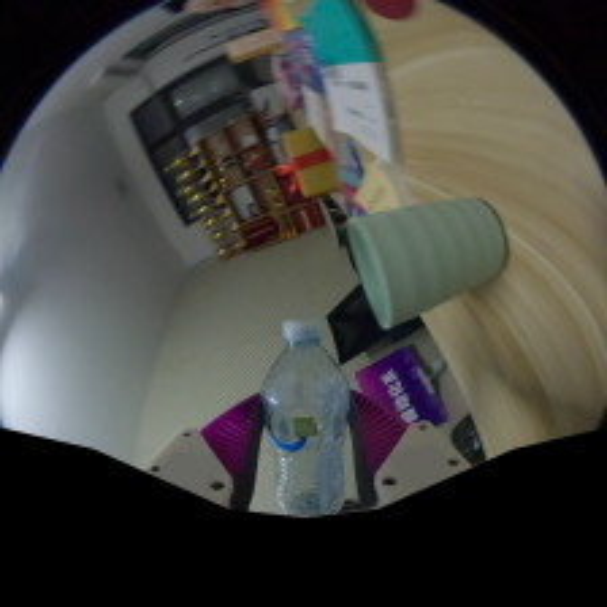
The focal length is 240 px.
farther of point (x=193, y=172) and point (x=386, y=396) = Point (x=193, y=172).
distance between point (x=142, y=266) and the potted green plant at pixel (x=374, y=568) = Potted green plant not visible.
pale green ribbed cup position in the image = (x=426, y=253)
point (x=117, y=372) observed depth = 1.72 m.
